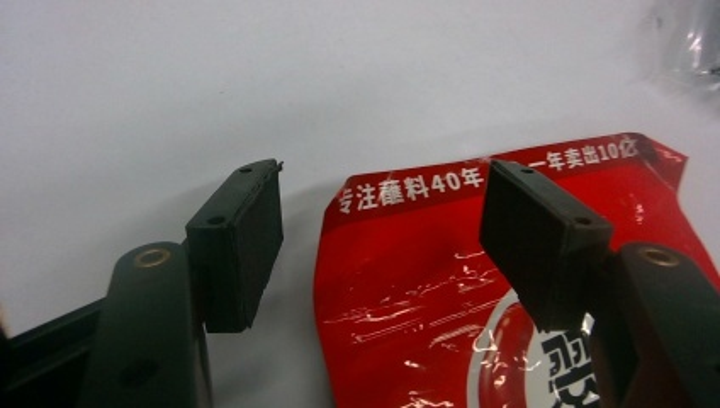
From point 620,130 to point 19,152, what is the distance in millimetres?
226

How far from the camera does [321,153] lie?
0.125m

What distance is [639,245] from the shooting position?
2.83 inches

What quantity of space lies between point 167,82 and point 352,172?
68 millimetres

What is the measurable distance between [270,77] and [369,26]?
0.050 m

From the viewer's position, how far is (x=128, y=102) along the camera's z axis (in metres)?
0.115

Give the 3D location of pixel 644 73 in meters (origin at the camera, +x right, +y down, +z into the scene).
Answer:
(0.146, -0.067, 0.188)

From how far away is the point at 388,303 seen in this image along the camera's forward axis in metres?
0.101

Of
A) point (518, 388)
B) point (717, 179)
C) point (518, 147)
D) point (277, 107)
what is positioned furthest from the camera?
point (717, 179)

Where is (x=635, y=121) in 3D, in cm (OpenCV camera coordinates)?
(13.1, -3.9, 17.3)

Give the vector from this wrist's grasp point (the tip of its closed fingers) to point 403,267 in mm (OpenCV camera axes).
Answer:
(8, 23, -2)

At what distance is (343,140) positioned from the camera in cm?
12.9

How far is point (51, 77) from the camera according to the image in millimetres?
112

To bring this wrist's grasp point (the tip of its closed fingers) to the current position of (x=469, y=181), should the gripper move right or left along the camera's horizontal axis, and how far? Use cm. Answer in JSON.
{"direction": "right", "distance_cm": 3.1}

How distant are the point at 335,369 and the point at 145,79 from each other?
0.108 metres

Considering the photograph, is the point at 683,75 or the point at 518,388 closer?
the point at 518,388

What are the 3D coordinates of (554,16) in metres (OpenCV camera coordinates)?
(0.099, -0.096, 0.186)

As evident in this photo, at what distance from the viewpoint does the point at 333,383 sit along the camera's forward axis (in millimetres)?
94

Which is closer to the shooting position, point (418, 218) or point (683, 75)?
point (418, 218)

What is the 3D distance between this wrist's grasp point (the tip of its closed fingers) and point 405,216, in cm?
1.2

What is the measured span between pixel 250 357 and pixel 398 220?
0.055 meters

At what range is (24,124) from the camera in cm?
10.5

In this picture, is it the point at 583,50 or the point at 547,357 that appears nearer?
the point at 547,357

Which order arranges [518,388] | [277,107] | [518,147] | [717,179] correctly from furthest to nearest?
[717,179] > [518,147] > [277,107] > [518,388]

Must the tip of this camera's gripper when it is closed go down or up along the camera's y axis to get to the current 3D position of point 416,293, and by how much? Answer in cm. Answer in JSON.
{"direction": "down", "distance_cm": 3.0}

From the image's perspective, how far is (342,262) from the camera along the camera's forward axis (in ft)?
0.326

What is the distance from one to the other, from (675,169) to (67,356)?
0.196 metres
